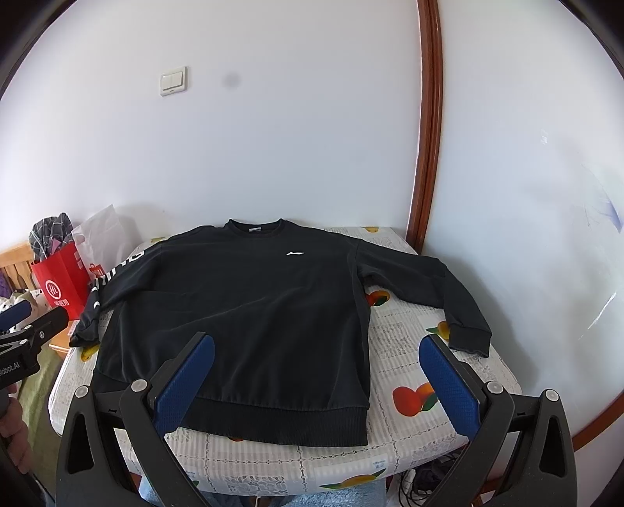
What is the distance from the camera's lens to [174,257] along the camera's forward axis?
547 mm

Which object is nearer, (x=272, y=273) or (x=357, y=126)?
(x=272, y=273)

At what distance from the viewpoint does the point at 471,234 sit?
56.4cm

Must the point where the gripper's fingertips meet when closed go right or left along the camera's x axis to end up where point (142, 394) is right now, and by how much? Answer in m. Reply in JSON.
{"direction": "left", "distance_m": 0.062}

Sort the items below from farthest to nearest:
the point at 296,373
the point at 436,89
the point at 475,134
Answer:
the point at 436,89 → the point at 475,134 → the point at 296,373

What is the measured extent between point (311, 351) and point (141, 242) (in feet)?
2.39

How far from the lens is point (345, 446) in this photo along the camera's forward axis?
0.749 feet

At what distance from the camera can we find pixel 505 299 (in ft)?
1.49

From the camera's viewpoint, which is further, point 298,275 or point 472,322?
point 298,275

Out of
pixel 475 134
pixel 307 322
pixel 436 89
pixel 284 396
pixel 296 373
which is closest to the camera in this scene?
pixel 284 396

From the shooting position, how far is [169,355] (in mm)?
309

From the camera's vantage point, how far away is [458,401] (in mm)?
68

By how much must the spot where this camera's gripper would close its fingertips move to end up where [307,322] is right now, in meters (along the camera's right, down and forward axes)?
(-0.019, 0.061, 0.268)

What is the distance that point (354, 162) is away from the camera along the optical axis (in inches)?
26.89

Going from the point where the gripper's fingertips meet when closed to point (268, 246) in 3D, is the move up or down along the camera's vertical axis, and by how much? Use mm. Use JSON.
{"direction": "up", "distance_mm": 84}

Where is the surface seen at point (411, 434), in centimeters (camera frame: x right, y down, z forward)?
(12.6, 23.0, 24.9)

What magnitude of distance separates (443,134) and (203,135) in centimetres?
71.6

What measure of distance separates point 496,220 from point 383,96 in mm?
482

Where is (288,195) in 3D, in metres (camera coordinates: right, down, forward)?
(-0.091, -0.208, 0.707)

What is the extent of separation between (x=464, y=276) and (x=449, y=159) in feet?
1.15

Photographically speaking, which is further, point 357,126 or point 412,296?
point 357,126

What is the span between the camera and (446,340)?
0.39 meters

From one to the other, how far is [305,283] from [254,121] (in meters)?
0.47

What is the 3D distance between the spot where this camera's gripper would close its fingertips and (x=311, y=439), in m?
0.21

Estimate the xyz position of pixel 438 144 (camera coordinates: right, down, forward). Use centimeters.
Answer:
(38.0, -37.8, 62.1)

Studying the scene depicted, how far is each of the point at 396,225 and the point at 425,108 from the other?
0.43 metres

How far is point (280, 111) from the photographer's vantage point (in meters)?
0.57
